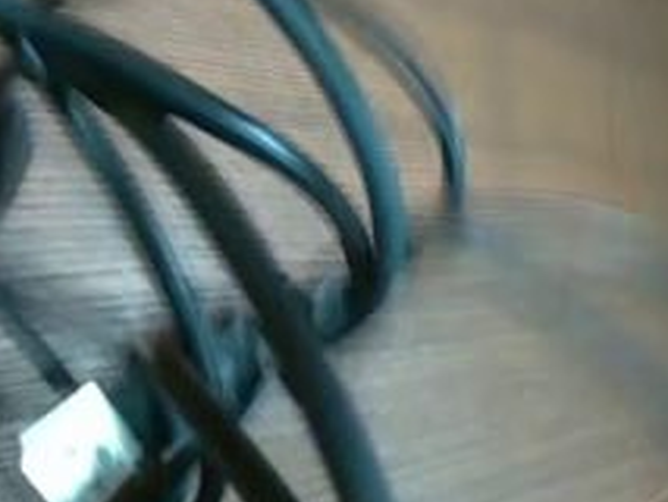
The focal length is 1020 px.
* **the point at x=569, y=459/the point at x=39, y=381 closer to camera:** the point at x=39, y=381
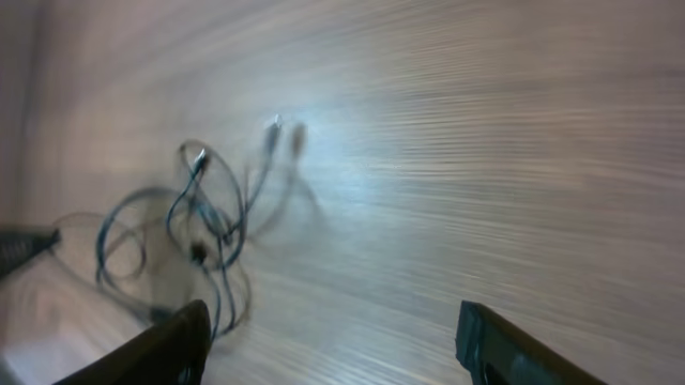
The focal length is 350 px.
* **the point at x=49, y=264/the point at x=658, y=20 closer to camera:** the point at x=658, y=20
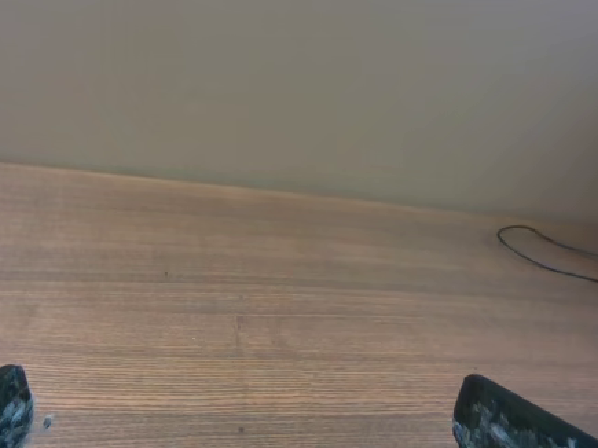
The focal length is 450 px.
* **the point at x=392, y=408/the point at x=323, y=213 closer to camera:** the point at x=392, y=408
